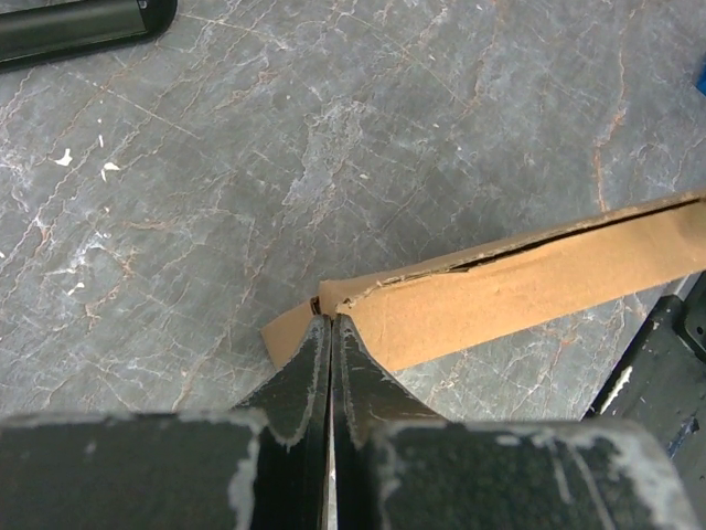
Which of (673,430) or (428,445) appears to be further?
(673,430)

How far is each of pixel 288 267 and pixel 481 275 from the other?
153mm

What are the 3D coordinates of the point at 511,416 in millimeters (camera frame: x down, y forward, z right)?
(100, 317, 104)

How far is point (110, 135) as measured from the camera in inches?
11.08

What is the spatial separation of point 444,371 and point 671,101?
33.7 centimetres

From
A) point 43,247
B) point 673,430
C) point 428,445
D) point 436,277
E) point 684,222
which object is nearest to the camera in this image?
point 428,445

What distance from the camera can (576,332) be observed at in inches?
13.64

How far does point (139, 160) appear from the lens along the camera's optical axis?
0.28 m

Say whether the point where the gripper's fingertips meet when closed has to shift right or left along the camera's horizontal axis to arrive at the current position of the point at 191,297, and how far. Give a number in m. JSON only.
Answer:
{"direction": "left", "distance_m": 0.087}

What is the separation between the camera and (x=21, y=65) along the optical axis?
0.27 metres

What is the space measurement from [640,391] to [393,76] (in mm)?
293

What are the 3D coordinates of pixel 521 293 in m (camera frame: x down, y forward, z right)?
(0.010, 0.173, 0.060)

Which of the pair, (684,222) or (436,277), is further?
(684,222)

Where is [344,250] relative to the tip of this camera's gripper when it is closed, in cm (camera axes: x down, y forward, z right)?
(-2.9, 16.0, 0.1)

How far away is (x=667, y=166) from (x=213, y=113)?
14.81 inches

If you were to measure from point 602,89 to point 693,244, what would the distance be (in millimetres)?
261

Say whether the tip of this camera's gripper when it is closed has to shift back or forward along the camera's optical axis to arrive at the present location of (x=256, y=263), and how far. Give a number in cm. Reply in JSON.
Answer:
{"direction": "forward", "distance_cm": 14.1}

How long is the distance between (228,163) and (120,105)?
0.07 meters

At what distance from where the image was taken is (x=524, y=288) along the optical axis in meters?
0.17

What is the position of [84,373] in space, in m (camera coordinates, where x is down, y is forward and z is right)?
(0.058, 0.249, -0.144)

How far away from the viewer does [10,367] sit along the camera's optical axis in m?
0.24

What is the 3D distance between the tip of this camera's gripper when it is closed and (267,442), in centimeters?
11.3

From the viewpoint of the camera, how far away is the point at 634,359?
1.174 ft

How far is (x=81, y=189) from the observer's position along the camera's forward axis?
0.27 metres

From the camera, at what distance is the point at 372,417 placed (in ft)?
0.24

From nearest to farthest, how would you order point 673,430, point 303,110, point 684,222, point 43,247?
point 684,222, point 43,247, point 303,110, point 673,430

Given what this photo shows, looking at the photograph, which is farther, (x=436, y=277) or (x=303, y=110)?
(x=303, y=110)
